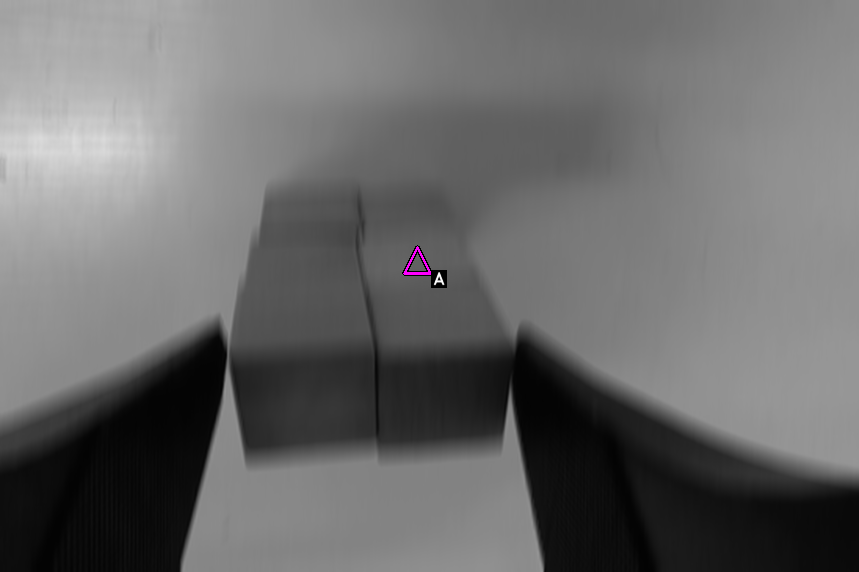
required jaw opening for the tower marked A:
5.9 cm.
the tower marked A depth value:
16.2 cm.
